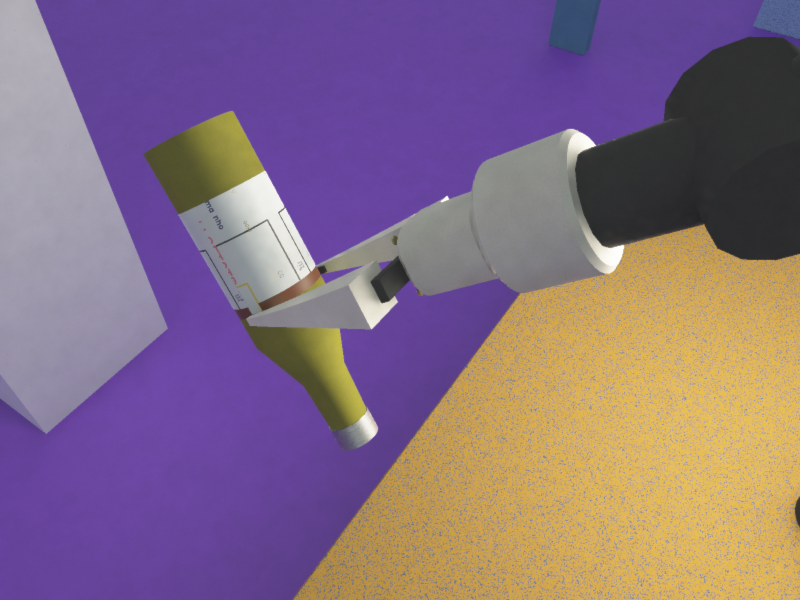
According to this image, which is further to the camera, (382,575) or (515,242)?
(382,575)

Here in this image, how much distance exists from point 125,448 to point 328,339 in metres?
1.194

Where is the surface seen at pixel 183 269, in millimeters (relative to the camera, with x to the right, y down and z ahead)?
(-581, -82, 1802)

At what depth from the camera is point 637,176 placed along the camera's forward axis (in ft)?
0.916

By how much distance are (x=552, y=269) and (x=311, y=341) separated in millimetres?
177

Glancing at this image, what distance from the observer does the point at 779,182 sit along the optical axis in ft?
0.798

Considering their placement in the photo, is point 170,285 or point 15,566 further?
point 170,285

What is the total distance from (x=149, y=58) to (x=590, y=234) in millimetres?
2588

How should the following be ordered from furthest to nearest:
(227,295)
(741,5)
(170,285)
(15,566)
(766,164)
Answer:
(741,5), (170,285), (15,566), (227,295), (766,164)

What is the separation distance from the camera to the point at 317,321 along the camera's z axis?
0.360 m

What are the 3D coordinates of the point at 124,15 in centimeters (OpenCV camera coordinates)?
(-111.8, -115.4, 272.6)

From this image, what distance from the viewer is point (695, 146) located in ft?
0.872

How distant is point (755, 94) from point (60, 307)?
1372 millimetres

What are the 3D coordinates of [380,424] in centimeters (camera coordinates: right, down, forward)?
(-4.3, 27.7, 149.6)

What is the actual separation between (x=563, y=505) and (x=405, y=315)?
1007mm

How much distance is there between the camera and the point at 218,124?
0.390 m

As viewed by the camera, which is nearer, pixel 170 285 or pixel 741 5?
pixel 170 285

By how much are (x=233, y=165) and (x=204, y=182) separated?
20 mm

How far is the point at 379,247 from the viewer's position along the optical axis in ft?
1.398

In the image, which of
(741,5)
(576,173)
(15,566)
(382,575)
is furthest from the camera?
(741,5)

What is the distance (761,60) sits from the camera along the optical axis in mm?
260

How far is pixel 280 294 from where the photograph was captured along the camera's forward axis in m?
0.411

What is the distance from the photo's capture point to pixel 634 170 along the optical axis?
28.0 cm
